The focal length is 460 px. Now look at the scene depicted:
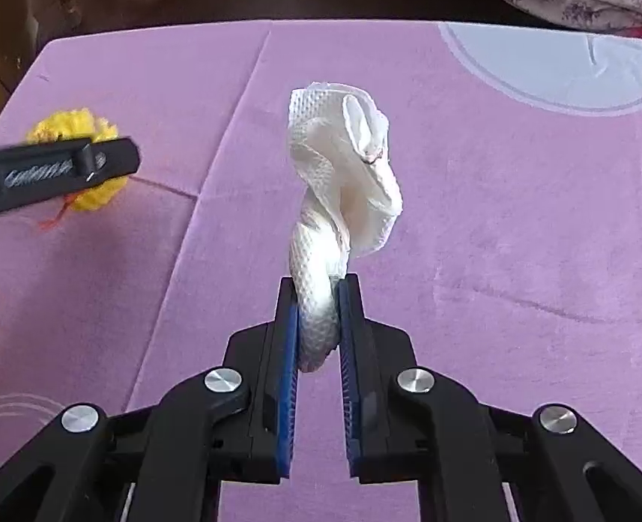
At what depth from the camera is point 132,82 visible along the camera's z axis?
268mm

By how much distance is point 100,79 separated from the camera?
0.907 feet

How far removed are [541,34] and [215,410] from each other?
0.850ft

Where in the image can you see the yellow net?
(72,129)

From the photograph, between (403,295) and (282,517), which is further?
(403,295)

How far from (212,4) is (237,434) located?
128.4 cm

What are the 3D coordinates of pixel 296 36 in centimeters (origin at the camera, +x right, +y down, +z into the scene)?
(-1.5, -13.5, 25.5)

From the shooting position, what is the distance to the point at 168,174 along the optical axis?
0.750 ft

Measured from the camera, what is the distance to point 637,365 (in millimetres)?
149

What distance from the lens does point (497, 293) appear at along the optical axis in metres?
0.174

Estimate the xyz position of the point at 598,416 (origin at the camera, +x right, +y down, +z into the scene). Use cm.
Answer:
(10.3, 6.4, 14.6)

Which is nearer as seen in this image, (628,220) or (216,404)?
(216,404)

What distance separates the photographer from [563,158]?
0.191 metres

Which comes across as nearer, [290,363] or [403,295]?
[290,363]

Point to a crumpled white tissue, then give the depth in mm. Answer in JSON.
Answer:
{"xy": [345, 174], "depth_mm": 124}

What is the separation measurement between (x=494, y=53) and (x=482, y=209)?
0.101m

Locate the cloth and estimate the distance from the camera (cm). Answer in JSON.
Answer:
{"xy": [506, 219], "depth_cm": 18.5}

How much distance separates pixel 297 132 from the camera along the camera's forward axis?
0.128m

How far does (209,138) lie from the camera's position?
0.233m

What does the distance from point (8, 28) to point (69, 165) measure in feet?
4.497
